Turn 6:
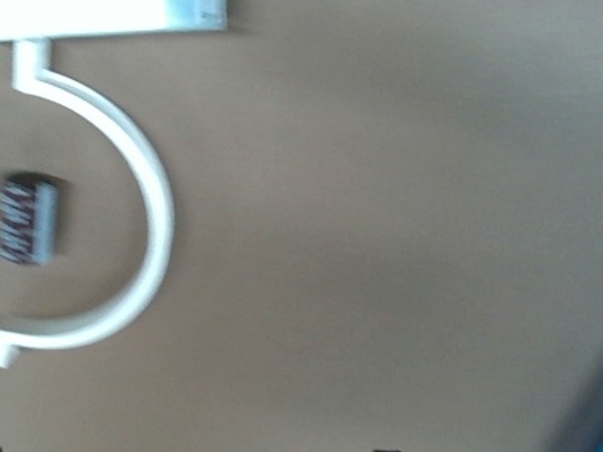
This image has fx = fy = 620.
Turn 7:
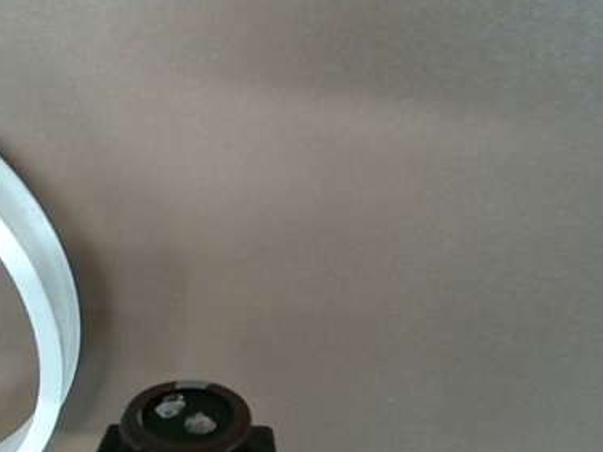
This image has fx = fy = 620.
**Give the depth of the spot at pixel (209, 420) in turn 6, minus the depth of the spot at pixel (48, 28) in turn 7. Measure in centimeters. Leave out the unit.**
25.4

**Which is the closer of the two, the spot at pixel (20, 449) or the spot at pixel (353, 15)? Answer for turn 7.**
spot at pixel (353, 15)

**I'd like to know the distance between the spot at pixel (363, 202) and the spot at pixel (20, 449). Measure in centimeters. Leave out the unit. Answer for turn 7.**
13.9

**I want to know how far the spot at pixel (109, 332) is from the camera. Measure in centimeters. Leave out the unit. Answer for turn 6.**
38.4

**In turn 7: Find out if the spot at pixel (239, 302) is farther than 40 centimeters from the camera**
no

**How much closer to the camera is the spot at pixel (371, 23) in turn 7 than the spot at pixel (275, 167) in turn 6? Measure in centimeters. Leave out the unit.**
18.4

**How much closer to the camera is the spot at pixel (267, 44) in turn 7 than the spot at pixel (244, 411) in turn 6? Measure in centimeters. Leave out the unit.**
24.7

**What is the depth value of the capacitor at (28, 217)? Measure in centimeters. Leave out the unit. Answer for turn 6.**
32.1

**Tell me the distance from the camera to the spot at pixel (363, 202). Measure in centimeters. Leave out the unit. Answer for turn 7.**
19.1

